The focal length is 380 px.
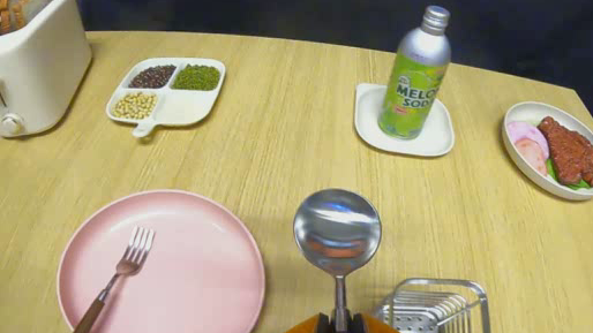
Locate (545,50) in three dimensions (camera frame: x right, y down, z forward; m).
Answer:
(0.486, -0.270, 0.600)

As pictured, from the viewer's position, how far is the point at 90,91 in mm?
524

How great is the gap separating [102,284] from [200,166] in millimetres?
190

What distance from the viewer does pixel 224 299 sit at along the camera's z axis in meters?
0.316

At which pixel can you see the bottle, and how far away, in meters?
(415,76), 0.384 meters

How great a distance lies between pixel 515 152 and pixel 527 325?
0.253 meters

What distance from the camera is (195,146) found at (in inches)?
17.76

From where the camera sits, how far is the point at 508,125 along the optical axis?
0.473 m

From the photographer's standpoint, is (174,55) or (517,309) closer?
(517,309)

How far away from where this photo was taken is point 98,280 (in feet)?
1.030

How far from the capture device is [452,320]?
29.4 centimetres

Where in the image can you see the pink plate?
(201,311)

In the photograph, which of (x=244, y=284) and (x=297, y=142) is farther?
(x=297, y=142)

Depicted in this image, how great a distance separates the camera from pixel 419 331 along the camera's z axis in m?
0.289

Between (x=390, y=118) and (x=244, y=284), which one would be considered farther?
(x=390, y=118)

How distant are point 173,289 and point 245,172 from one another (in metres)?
0.172

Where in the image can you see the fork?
(105,299)

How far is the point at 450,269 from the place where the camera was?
1.136 ft

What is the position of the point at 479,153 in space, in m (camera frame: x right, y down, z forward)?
(0.242, -0.019, 0.462)

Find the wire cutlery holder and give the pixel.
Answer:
(445, 320)

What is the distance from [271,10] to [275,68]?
185 mm
